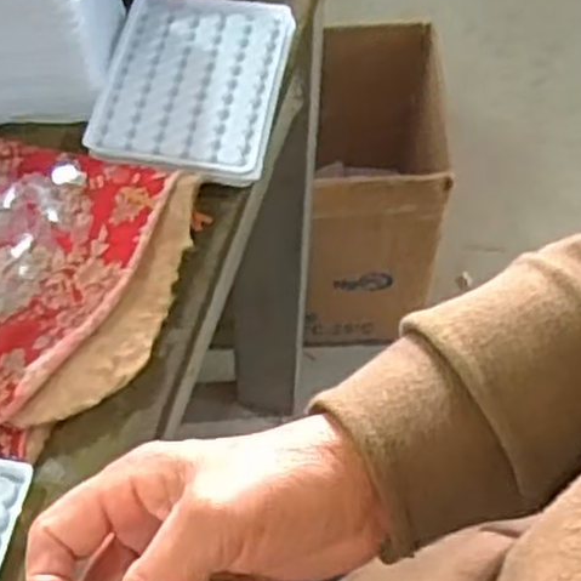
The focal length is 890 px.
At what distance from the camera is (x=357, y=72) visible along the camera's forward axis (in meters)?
1.193

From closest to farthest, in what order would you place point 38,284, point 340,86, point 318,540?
point 318,540, point 38,284, point 340,86

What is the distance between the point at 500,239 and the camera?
1353 millimetres

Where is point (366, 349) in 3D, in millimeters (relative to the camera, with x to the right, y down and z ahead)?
(103, 84, 1249)

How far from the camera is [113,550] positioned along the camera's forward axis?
0.313 m

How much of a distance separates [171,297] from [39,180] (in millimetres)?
102

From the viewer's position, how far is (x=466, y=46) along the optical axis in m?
1.539

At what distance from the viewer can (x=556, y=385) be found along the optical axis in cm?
31.1

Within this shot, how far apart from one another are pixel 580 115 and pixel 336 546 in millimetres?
1326

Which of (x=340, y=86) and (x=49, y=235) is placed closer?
(x=49, y=235)

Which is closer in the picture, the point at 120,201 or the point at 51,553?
the point at 51,553

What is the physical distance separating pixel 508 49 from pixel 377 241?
63.5 centimetres

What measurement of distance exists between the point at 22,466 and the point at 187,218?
14.9 cm

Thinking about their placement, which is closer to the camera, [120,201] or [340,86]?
[120,201]

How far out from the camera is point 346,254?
3.534 ft

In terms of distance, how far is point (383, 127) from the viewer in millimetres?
1301

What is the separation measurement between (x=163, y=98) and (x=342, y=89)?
0.737 meters

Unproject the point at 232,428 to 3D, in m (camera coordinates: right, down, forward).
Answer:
(-0.078, 0.184, 1.171)

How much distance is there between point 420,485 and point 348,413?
0.035m

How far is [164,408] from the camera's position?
0.408 meters

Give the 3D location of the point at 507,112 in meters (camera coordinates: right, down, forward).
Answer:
(0.332, -0.273, 1.484)

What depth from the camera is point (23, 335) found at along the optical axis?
418 mm

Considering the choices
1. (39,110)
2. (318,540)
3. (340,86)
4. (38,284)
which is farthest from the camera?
(340,86)
